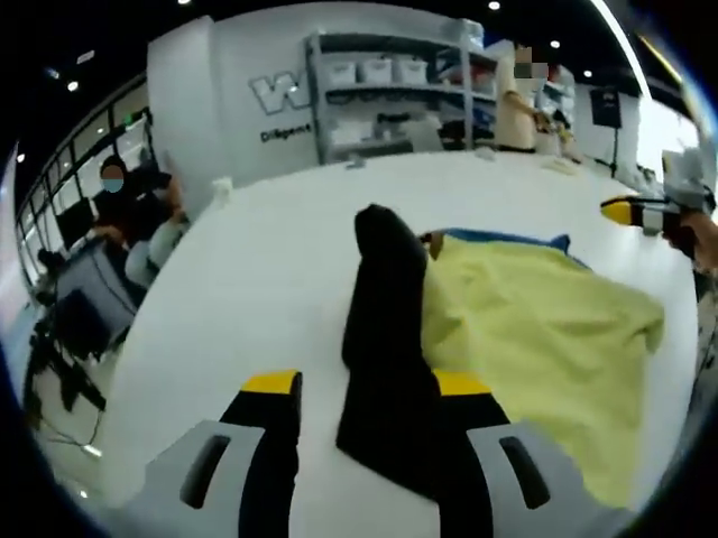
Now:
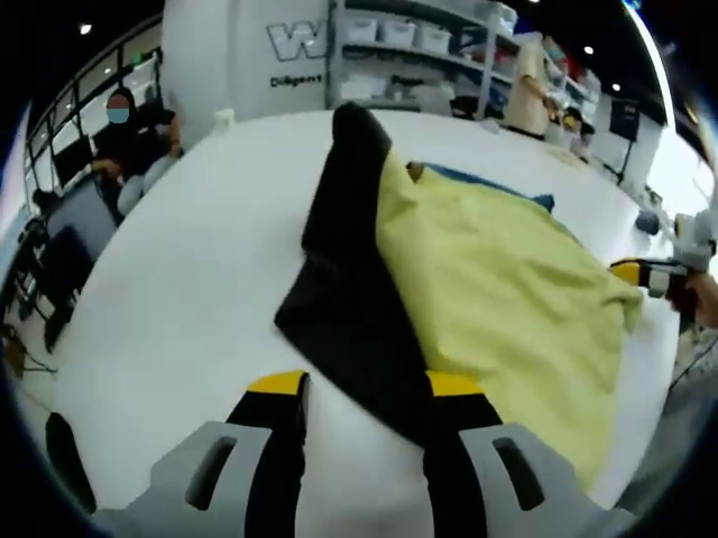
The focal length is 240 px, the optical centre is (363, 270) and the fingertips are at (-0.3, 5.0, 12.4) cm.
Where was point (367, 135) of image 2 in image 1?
[398, 240]
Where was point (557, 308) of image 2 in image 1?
[588, 365]
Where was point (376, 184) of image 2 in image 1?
[418, 294]
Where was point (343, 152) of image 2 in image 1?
[375, 262]
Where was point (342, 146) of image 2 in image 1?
[373, 255]
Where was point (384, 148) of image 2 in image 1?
[419, 255]
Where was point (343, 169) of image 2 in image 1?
[377, 279]
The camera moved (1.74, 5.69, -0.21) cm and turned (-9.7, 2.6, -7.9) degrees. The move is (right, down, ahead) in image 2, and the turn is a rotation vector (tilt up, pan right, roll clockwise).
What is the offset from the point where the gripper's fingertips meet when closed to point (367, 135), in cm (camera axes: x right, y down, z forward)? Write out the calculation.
In image 1: (398, 240)
Lens distortion: too large to triangulate
Depth by eye: about 14.5 cm
Right of the camera: about 0.2 cm
Down from the camera: about -9.2 cm
From the fingertips = (right, down, depth) - fingertips = (0.2, -9.2, 14.5) - (-0.3, 5.0, 12.4) = (0.5, -14.2, 2.1) cm
Between the fingers? no
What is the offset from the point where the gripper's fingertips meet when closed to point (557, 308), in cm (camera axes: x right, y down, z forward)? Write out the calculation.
In image 1: (588, 365)
Lens distortion: too large to triangulate
Depth by eye: about 16.1 cm
Right of the camera: about 17.3 cm
Down from the camera: about 3.5 cm
From the fingertips = (right, down, depth) - fingertips = (17.3, 3.5, 16.1) - (-0.3, 5.0, 12.4) = (17.6, -1.5, 3.7) cm
Between the fingers? no
